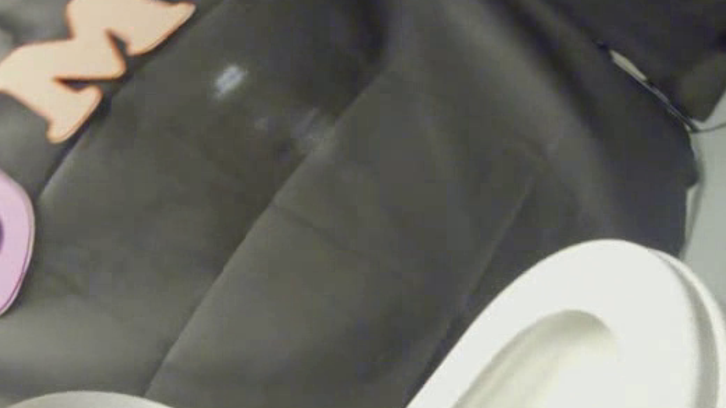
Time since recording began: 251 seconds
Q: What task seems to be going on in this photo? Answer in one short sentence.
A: It may involve handling cut-out letters, but the photo doesn't show the task clearly.
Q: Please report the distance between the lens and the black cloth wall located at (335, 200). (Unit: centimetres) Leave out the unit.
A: 74.9
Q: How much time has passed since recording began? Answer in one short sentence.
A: 251 seconds have passed since recording began.
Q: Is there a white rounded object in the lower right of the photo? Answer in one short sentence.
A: Yes, a white rounded object is in the lower right.
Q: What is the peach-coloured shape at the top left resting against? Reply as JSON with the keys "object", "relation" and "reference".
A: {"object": "peach-coloured shape", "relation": "on", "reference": "dark creased material"}
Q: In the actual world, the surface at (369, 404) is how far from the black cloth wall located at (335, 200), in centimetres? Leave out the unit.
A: 38.2
